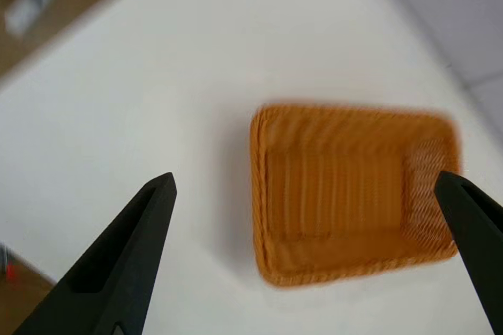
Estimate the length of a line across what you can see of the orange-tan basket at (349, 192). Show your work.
Real span: about 20.1 cm
Edges: (353, 106), (359, 276)
Span in the image = sqrt((359 - 353)^2 + (276 - 106)^2) = 170 px
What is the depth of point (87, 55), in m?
0.369
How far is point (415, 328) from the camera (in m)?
0.561
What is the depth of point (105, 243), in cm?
8.5
